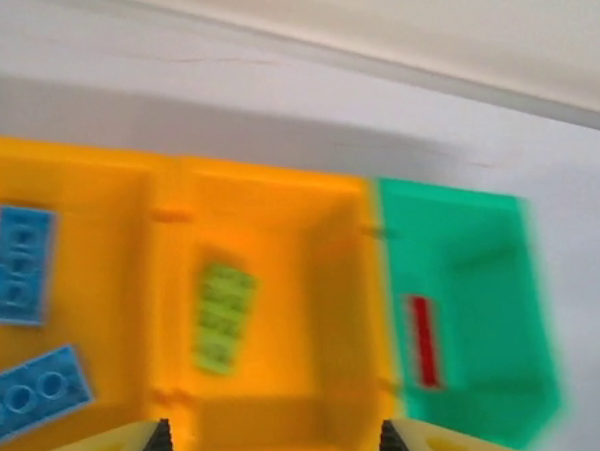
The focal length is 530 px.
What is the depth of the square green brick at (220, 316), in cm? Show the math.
Physical span: about 6.3 cm
Opposite edges: (207, 369), (232, 269)
Apparent span = sqrt((232 - 207)^2 + (369 - 269)^2) = 103 px
Depth = focal length * physical span / apparent span = 530 * 6.3 / 103 = 32.4 cm
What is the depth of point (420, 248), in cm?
40.2
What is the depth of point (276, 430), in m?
0.33
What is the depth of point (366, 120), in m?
0.43
